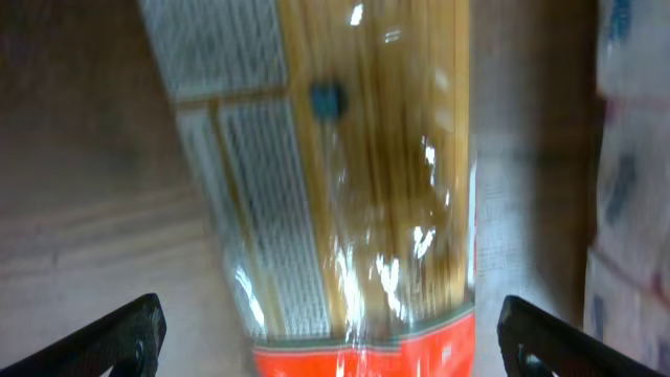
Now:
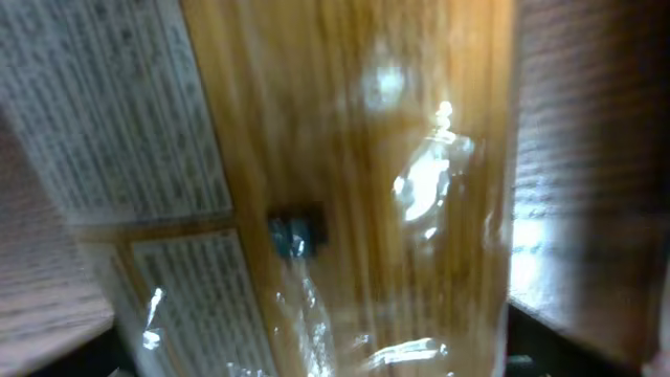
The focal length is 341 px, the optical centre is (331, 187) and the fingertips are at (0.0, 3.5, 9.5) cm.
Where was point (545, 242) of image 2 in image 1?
[508, 149]
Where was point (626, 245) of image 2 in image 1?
[572, 150]
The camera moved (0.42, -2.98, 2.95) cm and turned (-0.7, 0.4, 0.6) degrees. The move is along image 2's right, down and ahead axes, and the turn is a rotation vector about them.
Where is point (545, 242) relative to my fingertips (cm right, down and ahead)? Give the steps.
Match in image 1: (508, 149)
Lens distortion: small
With the camera's turn undone = (508, 149) rotated by (0.7, -0.4, -0.6) degrees = (505, 143)
Shift in y = 143 - 242 = -99 px
Pixels from centre = 143 - 187 = -44 px
Depth = (focal length * move down - pixels from centre * move ahead) / shift = (341 * (-2.98) - (-44) * 2.95) / (-99) = (-1016.18 - (-129.8)) / (-99) = -886.38 / (-99) = 9.0 cm
Right of the camera = (x - centre x) * depth / focal length = (545 - 331) * 9.0 / 341 = 5.6 cm
Down from the camera = (y - centre y) * depth / focal length = (242 - 187) * 9.0 / 341 = 1.5 cm
From the fingertips = (right, down, depth) - fingertips = (5.6, 1.5, 9.0) - (0.0, 3.5, 9.5) = (5.6, -2.0, -0.5) cm
Between the fingers? no
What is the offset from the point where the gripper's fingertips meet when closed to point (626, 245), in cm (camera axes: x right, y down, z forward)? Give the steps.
Match in image 1: (572, 150)
Lens distortion: small
With the camera's turn undone = (572, 150) rotated by (0.7, -0.4, -0.6) degrees = (568, 143)
Shift in y = 143 - 245 = -102 px
Pixels from centre = 143 - 187 = -44 px
Depth = (focal length * move down - pixels from centre * move ahead) / shift = (341 * (-2.98) - (-44) * 2.95) / (-102) = (-1016.18 - (-129.8)) / (-102) = -886.38 / (-102) = 8.7 cm
Right of the camera = (x - centre x) * depth / focal length = (626 - 331) * 8.7 / 341 = 7.5 cm
Down from the camera = (y - centre y) * depth / focal length = (245 - 187) * 8.7 / 341 = 1.5 cm
From the fingertips = (right, down, depth) - fingertips = (7.5, 1.5, 8.7) - (0.0, 3.5, 9.5) = (7.5, -2.0, -0.8) cm
Between the fingers? no
